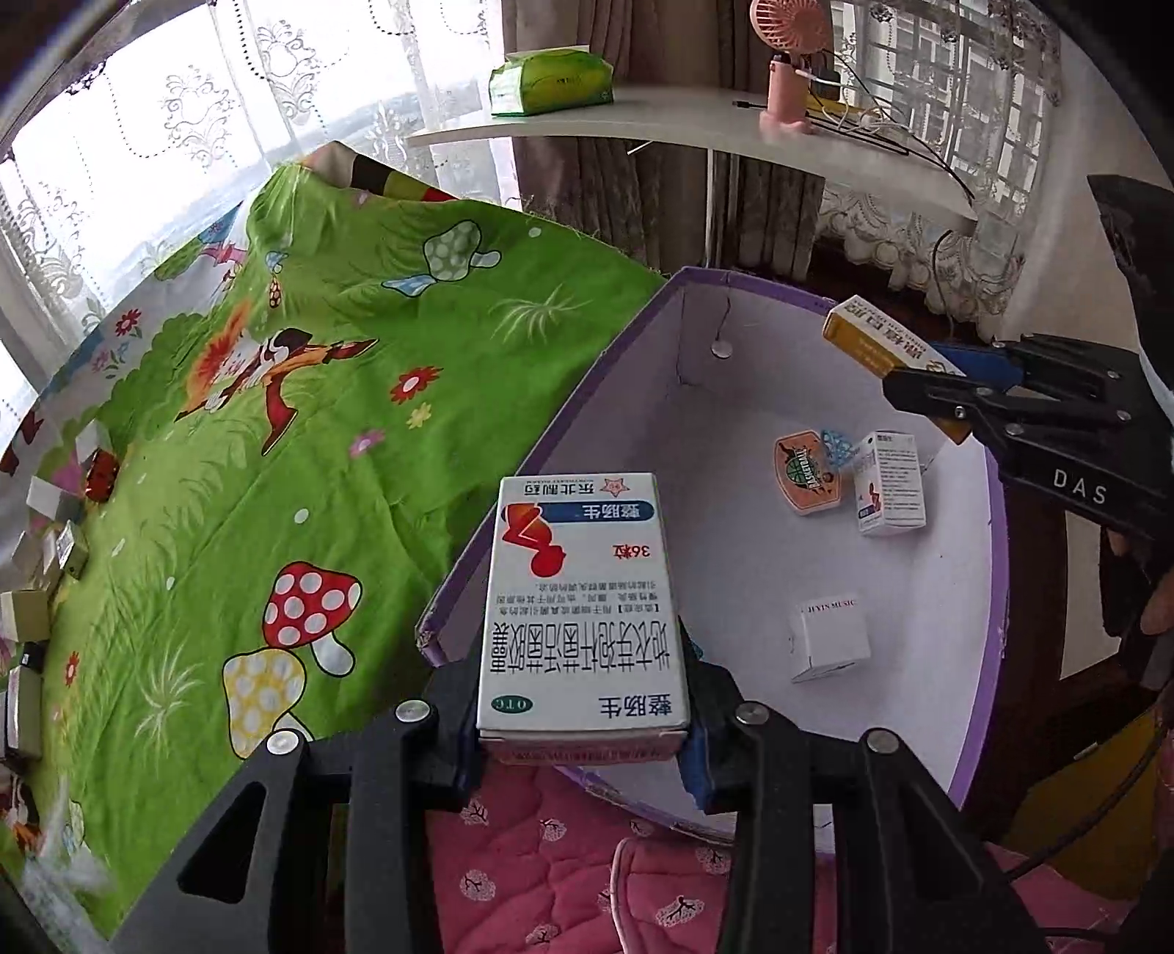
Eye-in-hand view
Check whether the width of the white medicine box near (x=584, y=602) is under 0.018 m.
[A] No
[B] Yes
A
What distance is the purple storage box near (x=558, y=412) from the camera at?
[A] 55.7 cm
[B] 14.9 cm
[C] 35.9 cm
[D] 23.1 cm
D
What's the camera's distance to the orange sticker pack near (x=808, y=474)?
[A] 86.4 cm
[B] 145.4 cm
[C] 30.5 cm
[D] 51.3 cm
C
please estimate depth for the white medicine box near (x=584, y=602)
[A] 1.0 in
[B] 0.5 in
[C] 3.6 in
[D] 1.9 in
C
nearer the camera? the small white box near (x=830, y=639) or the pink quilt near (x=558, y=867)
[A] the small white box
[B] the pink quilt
B
